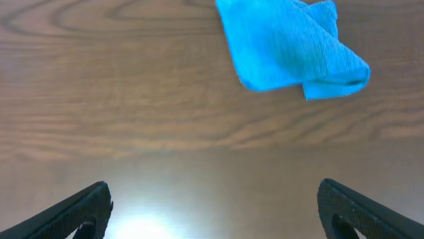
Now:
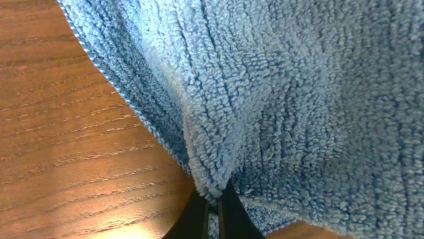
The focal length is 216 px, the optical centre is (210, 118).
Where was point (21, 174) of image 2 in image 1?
[203, 64]
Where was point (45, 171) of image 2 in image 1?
[210, 64]
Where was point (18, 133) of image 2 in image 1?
[203, 53]
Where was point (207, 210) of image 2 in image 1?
on the gripper
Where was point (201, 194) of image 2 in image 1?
on the gripper
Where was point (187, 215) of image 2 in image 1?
on the gripper
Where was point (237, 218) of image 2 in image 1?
on the gripper
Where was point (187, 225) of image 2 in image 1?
on the gripper
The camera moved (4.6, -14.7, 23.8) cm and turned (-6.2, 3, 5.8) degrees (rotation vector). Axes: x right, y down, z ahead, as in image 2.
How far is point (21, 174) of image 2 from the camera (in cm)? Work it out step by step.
In image 1: (203, 64)
Lens distortion: small
With the camera's turn undone = (203, 64) rotated by (6.2, -3, -5.8) degrees = (184, 40)
Parallax in x = 184 - 21 = 163 px
Pixels from centre = 184 - 210 = -26 px
Depth = (focal length * move right - pixels from centre * move ahead) / parallax = (216 * 4.6 - (-26) * 23.8) / 163 = (993.6 - (-618.8)) / 163 = 1612.4 / 163 = 9.9 cm
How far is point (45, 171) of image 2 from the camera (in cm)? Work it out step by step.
In image 1: (210, 64)
Lens distortion: small
With the camera's turn undone = (210, 64) rotated by (6.2, -3, -5.8) degrees = (192, 39)
Parallax in x = 192 - 45 = 147 px
Pixels from centre = 192 - 210 = -18 px
Depth = (focal length * move right - pixels from centre * move ahead) / parallax = (216 * 4.6 - (-18) * 23.8) / 147 = (993.6 - (-428.4)) / 147 = 1422 / 147 = 9.7 cm
